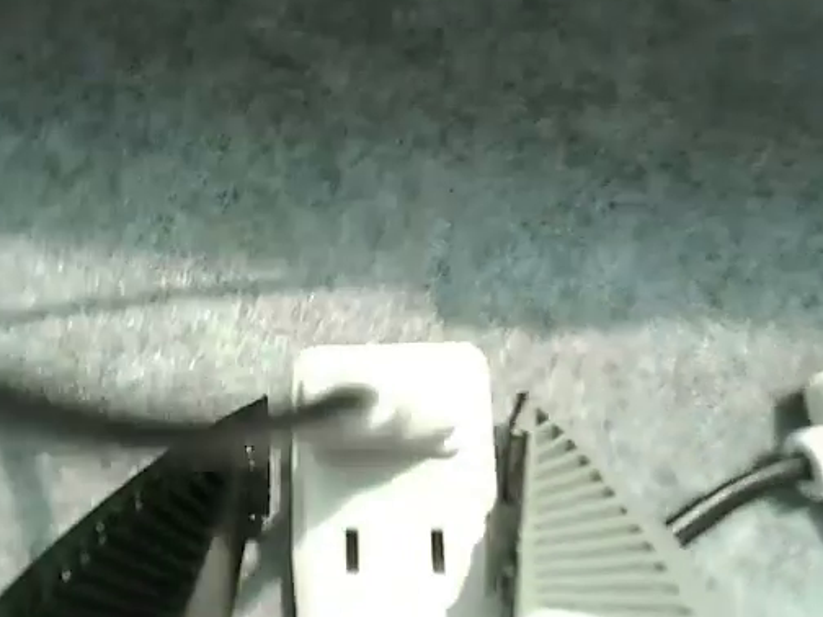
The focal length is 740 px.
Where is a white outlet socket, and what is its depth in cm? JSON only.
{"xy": [391, 487], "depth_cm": 11.4}
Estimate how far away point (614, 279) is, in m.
0.141
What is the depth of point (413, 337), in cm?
13.5
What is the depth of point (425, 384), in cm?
12.0
